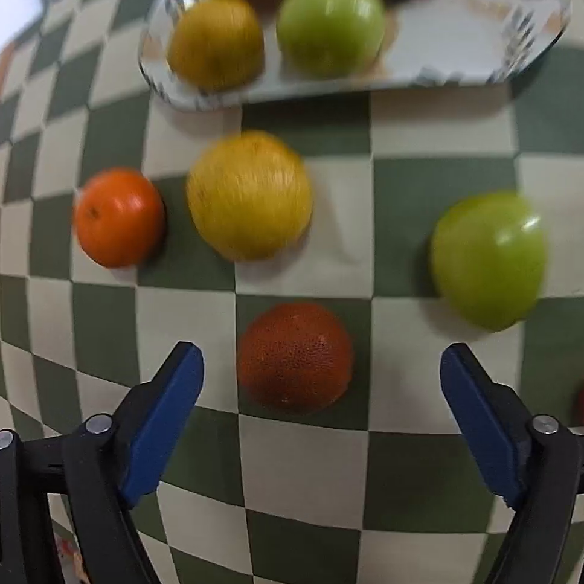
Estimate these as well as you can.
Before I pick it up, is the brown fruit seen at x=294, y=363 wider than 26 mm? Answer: Yes.
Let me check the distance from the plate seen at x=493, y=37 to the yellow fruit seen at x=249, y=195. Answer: 160 mm.
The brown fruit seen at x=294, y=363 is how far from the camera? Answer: 149 mm.
